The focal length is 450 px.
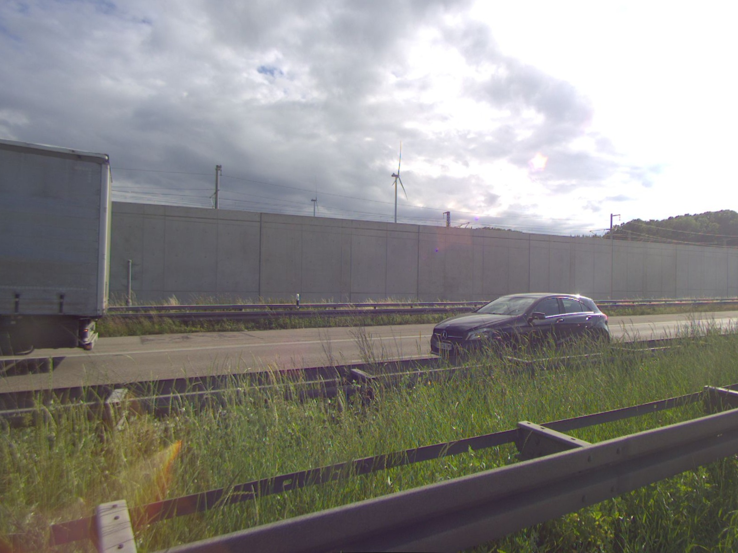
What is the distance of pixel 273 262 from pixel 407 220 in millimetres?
9019

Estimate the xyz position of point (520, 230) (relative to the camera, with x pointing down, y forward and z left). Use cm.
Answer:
(-330, 3335, -1135)

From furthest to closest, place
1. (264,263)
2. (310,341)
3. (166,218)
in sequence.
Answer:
(264,263), (310,341), (166,218)

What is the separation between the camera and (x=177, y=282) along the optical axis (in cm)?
944

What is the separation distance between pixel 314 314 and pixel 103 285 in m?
10.9

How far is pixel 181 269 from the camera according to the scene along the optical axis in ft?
31.1

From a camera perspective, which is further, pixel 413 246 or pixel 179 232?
pixel 413 246

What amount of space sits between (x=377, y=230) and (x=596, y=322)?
73.0ft

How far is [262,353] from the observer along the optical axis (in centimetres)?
1015

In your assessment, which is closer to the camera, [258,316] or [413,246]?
[258,316]

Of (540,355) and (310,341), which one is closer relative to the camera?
(540,355)

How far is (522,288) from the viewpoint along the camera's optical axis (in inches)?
1313

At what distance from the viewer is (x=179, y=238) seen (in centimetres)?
948

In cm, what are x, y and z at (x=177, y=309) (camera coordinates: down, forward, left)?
(65, 945, 389)

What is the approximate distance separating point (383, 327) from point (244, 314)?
18.3 ft

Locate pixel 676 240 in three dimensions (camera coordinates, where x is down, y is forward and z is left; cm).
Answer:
(-340, 4320, -3021)

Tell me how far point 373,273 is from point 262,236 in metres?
6.96

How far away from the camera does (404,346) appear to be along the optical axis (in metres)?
11.4

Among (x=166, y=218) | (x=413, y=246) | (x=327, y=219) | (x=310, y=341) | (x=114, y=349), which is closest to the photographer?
(x=166, y=218)

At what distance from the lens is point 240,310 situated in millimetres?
18148

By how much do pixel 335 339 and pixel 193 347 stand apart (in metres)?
3.65

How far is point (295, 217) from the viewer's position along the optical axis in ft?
83.1

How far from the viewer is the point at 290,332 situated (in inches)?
601
